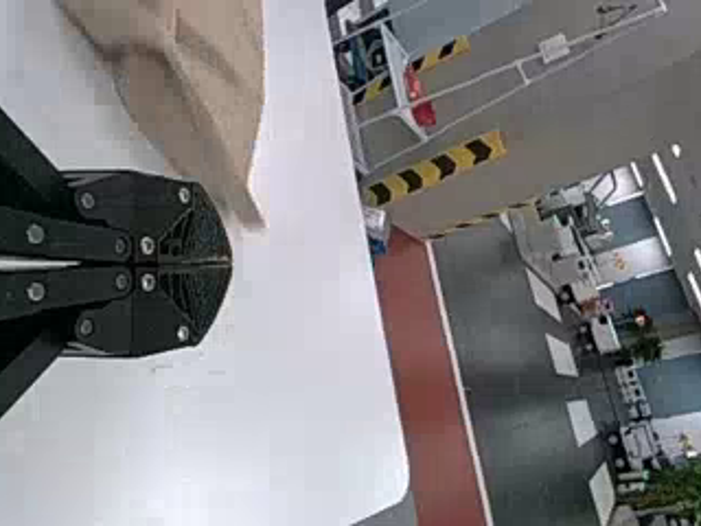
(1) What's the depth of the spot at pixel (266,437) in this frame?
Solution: From the viewpoint of this photo, the spot at pixel (266,437) is 40 cm away.
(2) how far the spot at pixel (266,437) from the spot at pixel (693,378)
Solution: The vector from the spot at pixel (266,437) to the spot at pixel (693,378) has a length of 1454 cm.
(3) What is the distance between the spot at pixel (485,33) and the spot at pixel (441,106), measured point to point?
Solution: The distance separating the spot at pixel (485,33) and the spot at pixel (441,106) is roughly 43 cm.
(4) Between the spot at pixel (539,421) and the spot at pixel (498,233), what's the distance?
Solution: The Euclidean distance from the spot at pixel (539,421) to the spot at pixel (498,233) measures 227 cm.
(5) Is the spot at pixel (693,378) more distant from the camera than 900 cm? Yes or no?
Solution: Yes
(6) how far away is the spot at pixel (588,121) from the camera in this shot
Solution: From the viewpoint of this photo, the spot at pixel (588,121) is 215 cm away.
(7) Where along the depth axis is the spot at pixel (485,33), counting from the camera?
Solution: The camera's distance to the spot at pixel (485,33) comes out to 240 cm.
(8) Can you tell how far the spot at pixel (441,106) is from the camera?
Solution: The photo places the spot at pixel (441,106) at a depth of 246 cm.
